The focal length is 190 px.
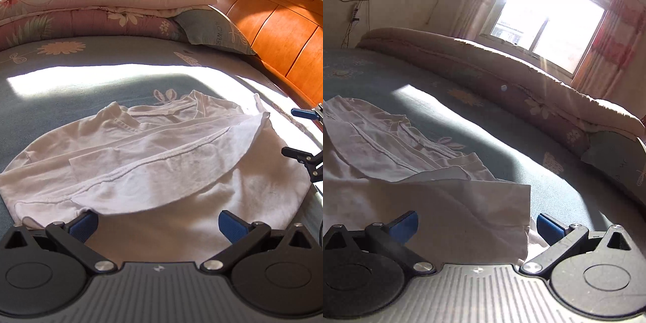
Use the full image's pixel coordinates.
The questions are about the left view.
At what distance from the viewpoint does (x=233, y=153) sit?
10.23 inches

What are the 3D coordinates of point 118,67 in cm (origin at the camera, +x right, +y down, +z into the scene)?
(-9.5, -21.0, 36.8)

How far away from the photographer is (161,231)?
0.17 metres

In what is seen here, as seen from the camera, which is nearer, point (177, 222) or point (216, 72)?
point (177, 222)

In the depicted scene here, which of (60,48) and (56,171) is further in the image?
(60,48)

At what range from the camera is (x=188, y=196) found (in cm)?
20.2

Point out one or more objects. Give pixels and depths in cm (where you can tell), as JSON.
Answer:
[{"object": "orange wooden headboard", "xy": [309, 55]}, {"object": "grey-green pillow", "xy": [212, 32], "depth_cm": 63.0}, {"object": "folded pink floral quilt", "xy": [61, 22], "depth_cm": 42.3}]

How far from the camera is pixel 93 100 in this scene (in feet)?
0.90

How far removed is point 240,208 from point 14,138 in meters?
0.31

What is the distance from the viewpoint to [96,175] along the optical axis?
187 millimetres

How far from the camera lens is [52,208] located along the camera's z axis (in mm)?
145

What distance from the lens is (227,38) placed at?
2.194ft

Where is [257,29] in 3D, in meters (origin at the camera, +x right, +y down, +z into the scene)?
(0.523, -0.724, 0.715)

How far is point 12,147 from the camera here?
17.6cm

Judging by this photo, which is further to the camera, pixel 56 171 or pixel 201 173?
pixel 201 173

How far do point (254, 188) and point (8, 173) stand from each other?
0.32 meters

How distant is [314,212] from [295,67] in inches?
29.62

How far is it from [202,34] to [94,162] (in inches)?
28.55
